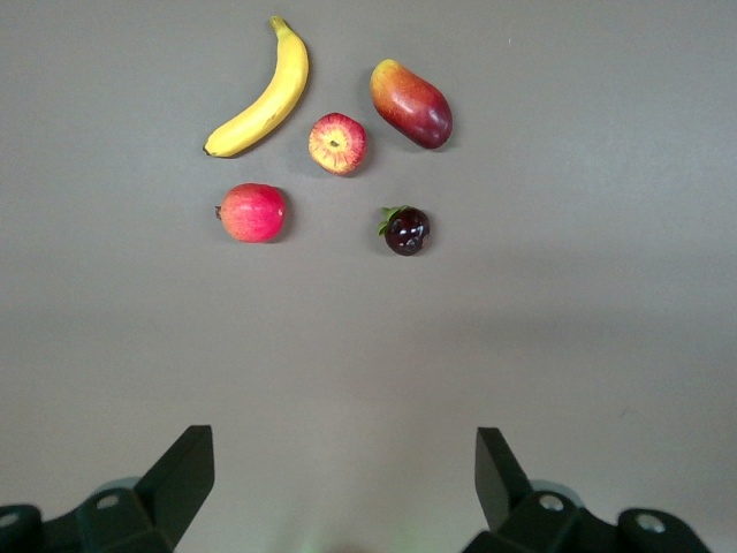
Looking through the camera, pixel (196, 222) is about 618 mm away.
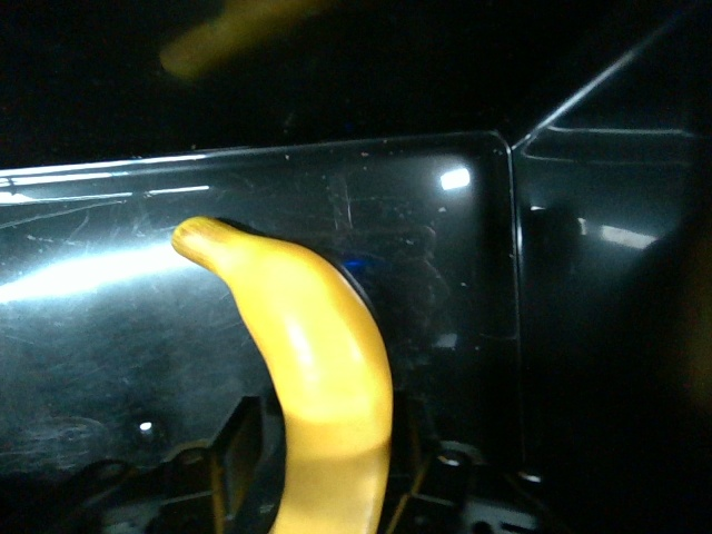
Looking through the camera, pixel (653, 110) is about 94 mm away.
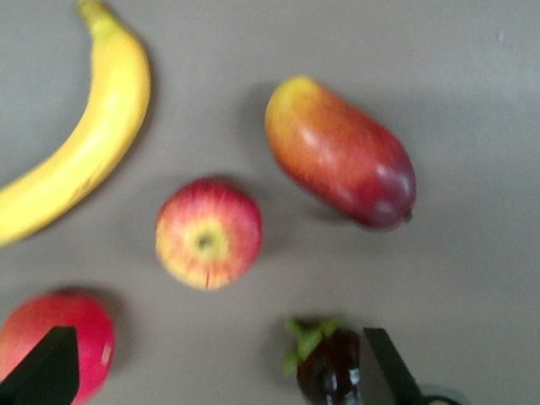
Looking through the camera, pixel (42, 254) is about 359 mm away.
